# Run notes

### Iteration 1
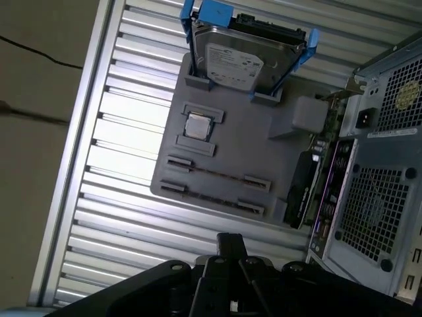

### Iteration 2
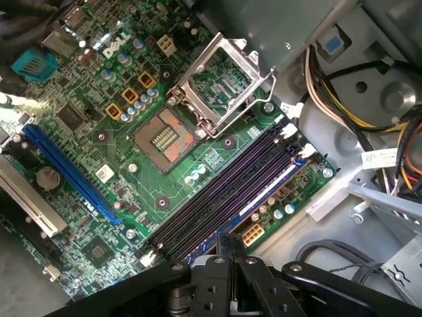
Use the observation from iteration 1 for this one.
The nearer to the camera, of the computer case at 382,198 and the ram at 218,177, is the computer case.
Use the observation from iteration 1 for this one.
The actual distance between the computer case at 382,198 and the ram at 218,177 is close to 196 millimetres.
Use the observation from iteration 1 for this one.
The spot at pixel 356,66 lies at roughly 374 millimetres from the camera.
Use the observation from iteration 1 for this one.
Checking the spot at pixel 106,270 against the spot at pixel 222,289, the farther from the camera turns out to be the spot at pixel 106,270.
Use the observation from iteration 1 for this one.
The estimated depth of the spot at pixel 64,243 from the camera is 375 millimetres.
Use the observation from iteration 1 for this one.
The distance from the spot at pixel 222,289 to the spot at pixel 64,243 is 368 millimetres.
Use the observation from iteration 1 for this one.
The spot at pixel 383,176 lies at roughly 256 millimetres from the camera.
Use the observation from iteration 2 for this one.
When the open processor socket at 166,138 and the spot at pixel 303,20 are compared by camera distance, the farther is the open processor socket at 166,138.
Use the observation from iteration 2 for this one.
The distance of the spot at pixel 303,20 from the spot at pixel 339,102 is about 116 millimetres.
